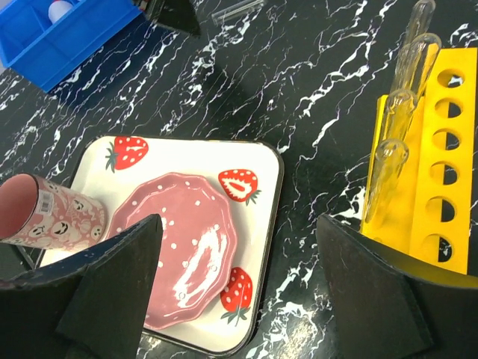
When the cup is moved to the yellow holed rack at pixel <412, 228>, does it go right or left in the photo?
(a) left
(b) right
b
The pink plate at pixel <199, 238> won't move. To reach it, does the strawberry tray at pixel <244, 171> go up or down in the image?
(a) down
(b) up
a
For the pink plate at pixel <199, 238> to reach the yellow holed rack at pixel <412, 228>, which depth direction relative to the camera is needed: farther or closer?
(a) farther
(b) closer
b
